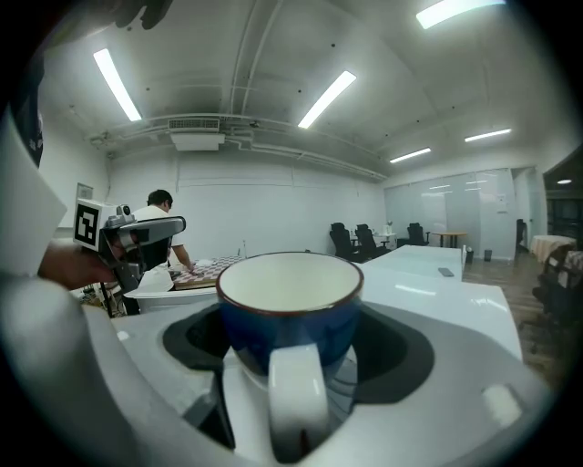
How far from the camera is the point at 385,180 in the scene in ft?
15.93

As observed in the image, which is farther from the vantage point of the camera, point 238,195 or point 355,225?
point 355,225

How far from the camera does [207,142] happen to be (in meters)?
2.20

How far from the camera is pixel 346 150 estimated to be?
4.18m

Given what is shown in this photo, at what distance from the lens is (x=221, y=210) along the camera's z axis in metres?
2.82

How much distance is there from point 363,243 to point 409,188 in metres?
3.21

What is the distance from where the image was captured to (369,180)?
486.4 cm

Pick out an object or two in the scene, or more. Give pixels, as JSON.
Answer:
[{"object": "cup", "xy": [290, 306]}]

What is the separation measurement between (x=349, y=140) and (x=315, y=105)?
309.0 cm

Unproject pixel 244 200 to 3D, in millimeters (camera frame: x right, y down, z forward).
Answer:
(-1085, -749, 3010)

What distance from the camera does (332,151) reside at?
3918mm

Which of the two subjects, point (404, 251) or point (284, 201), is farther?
point (284, 201)

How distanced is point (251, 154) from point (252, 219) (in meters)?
1.60

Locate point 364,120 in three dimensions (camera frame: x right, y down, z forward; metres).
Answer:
(1.981, -3.048, 2.863)

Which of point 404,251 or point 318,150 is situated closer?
point 404,251

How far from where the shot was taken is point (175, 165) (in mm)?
2323

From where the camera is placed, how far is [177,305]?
25.7cm

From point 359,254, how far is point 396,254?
67.39 inches
